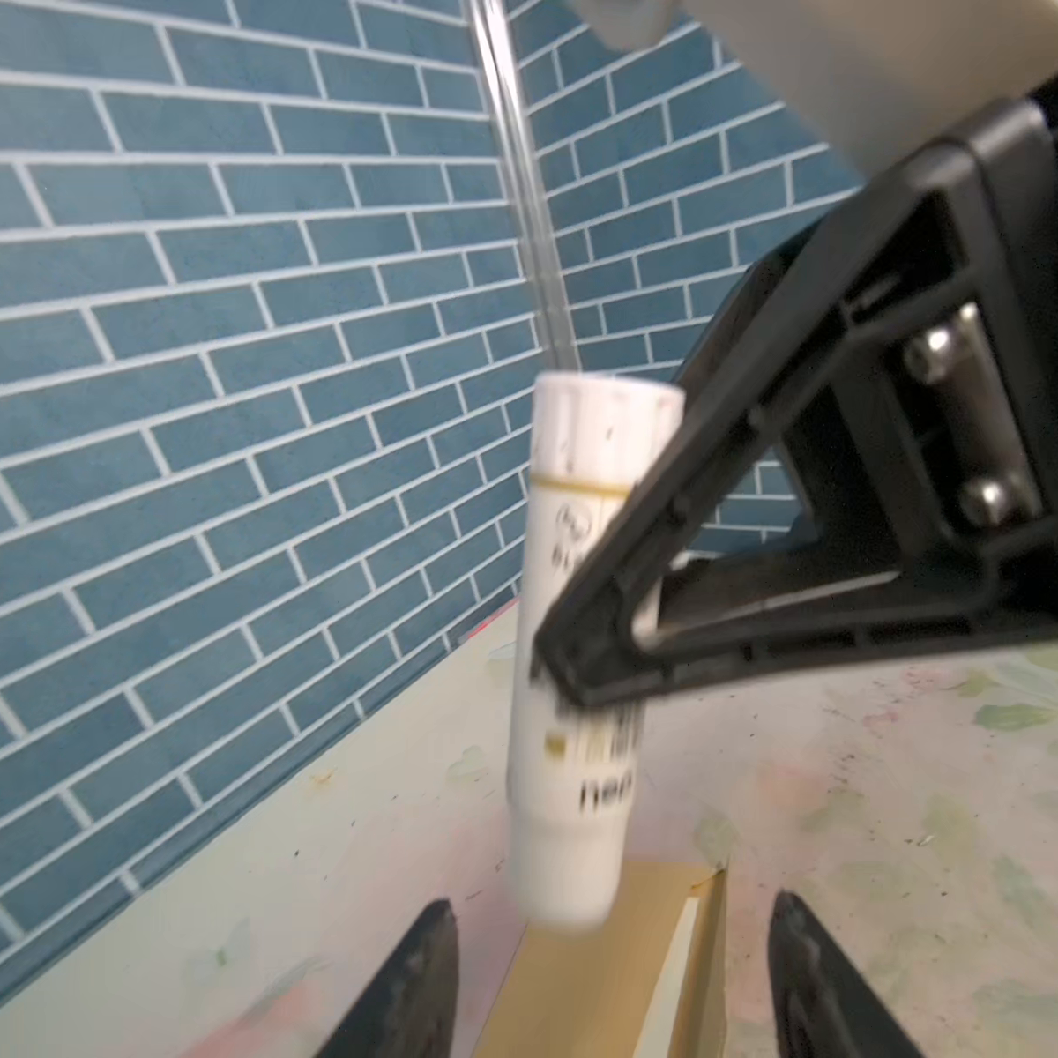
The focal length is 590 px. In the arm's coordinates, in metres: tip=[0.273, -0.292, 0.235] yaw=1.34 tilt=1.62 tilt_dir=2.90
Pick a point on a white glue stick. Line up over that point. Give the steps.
White glue stick: pixel (604, 424)
Where the gripper would land: below the picture
Error right in the picture ≈ 0.014 m
Error up in the picture ≈ 0.025 m
Picture right, in the arm's axes = (cos(yaw), sin(yaw)) = (cos(1.34), sin(1.34)) = (0.229, 0.973)
Picture up, in the arm's axes = (-sin(yaw), cos(yaw)) = (-0.973, 0.229)
Move = error right × picture right + error up × picture up = 0.014 × (0.229, 0.973) + 0.025 × (-0.973, 0.229) = (-0.021, 0.019) m
Goal = tip + move = (0.273, -0.292) + (-0.021, 0.019) = (0.252, -0.273) m
Distance to move = √((-0.021)² + 0.019²) = 0.028 m
Lined up to begin with (within 0.02 m)? 0.028 ≥ 0.02, so no
